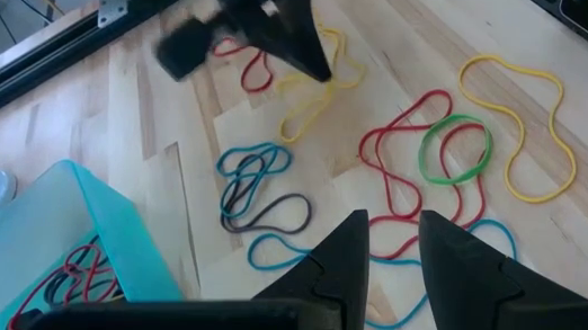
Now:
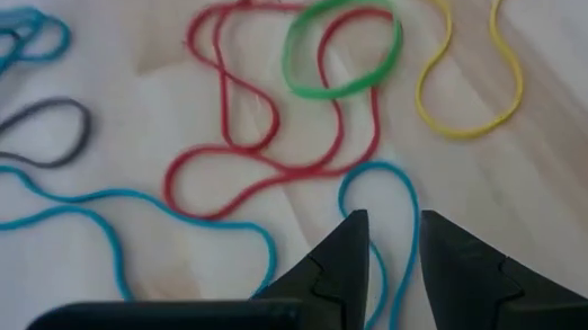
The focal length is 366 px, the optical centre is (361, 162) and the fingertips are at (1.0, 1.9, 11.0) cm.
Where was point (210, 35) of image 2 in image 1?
[373, 148]
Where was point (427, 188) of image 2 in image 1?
[519, 234]
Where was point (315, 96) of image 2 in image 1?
[442, 183]
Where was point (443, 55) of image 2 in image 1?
[520, 150]
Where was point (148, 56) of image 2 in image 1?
[337, 164]
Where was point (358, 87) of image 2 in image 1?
[469, 175]
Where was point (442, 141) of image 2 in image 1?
[525, 205]
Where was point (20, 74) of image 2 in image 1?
[268, 182]
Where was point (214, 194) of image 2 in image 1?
[389, 244]
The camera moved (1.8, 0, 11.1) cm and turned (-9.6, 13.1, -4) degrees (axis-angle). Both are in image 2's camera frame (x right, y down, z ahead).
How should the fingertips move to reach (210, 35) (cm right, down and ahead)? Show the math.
Match in image 1: (373, 148)
Lens distortion: small
With the camera's turn undone = (373, 148) rotated by (9.6, -13.1, 4) degrees = (291, 82)
Shift in x = 291 - 210 = 81 px
Pixels from centre = 291 - 361 = -70 px
Depth = (focal length * move right - pixels from centre * move ahead) / shift = (366 * 1.8 - (-70) * 11.1) / 81 = (658.8 - (-777)) / 81 = 1435.8 / 81 = 17.7 cm
Right of the camera = (x - centre x) * depth / focal length = (210 - 361) * 17.7 / 366 = -7.3 cm
Down from the camera = (y - centre y) * depth / focal length = (35 - 162) * 17.7 / 366 = -6.1 cm
From the fingertips = (right, down, depth) - fingertips = (-7.3, -6.1, 17.7) - (1.0, 1.9, 11.0) = (-8.3, -8.0, 6.7) cm
Is that point where the fingertips would close? no
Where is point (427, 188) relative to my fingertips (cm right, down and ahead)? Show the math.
Match in image 1: (519, 234)
Lens distortion: small, but the point shifts too little to triangulate reliably
Depth by eye: about 14.1 cm
Right of the camera = (x - centre x) * depth / focal length = (427 - 361) * 14.1 / 366 = 2.5 cm
Down from the camera = (y - centre y) * depth / focal length = (188 - 162) * 14.1 / 366 = 1.0 cm
From the fingertips = (right, down, depth) - fingertips = (2.5, 1.0, 14.1) - (1.0, 1.9, 11.0) = (1.5, -0.9, 3.1) cm
Is that point where the fingertips would close? no
